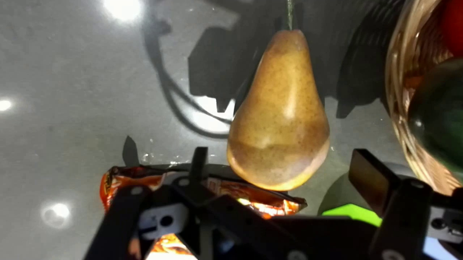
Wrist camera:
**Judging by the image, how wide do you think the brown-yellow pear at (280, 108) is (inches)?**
2.3 in

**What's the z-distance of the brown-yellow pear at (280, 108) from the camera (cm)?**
15.8 cm

